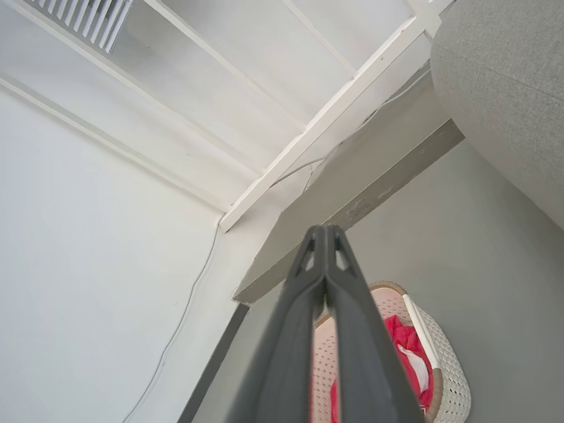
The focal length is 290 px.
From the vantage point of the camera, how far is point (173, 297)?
96.9 centimetres

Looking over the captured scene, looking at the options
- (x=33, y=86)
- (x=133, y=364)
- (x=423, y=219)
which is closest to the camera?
(x=423, y=219)

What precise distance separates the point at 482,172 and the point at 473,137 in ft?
0.77

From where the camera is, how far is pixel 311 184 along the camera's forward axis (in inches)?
42.20

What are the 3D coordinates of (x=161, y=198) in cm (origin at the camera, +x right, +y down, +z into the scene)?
(-36.7, -4.0, 94.0)

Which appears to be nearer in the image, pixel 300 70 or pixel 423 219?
pixel 423 219

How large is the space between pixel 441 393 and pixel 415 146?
53.3 cm

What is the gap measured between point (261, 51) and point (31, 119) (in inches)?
25.69

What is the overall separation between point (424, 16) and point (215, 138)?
600mm

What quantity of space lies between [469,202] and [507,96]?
35.5 centimetres

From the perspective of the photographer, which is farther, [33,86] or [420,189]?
[33,86]

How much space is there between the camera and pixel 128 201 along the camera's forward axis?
902 mm

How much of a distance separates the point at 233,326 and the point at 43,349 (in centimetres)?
52.9

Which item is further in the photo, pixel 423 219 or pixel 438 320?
pixel 423 219

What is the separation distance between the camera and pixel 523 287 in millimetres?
386

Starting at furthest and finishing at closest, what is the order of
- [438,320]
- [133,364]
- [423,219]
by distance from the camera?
[133,364], [423,219], [438,320]

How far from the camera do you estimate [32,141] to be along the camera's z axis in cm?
80.2

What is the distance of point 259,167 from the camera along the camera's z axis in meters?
0.88

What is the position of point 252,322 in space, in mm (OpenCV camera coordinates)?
(-94, 379, 1005)

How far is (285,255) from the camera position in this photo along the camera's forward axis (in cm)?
90.9

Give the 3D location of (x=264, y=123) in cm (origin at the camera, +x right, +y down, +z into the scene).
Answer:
(-5.7, -31.1, 102.3)

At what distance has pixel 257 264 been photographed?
1038 millimetres

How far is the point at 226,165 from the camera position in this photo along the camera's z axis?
1023 millimetres
